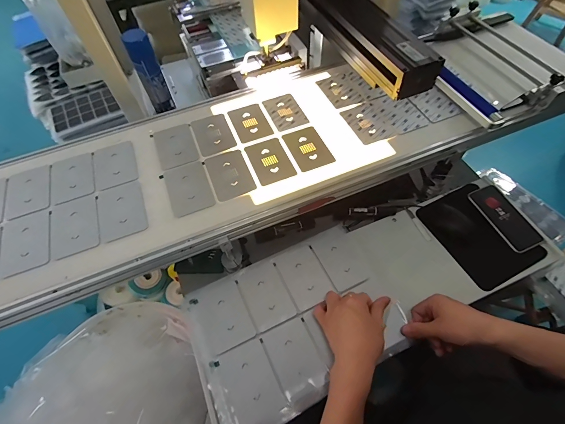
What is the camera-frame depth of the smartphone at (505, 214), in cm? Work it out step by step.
Edges: (478, 189), (531, 248)
Real span across the view ≈ 17.6 cm
Span in the image = √((531 - 478)² + (248 - 189)²) = 79 px
Focal length ≈ 310 px
Distance from the camera = focal length · real span / span in the image = 310 · 17.6 / 79 = 69.1 cm
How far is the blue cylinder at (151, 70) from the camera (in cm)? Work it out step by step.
Edges: (130, 29), (167, 111)
Real span across the view ≈ 24.8 cm
Span in the image = √((167 - 130)² + (111 - 29)²) = 90 px
Distance from the camera = focal length · real span / span in the image = 310 · 24.8 / 90 = 85.4 cm
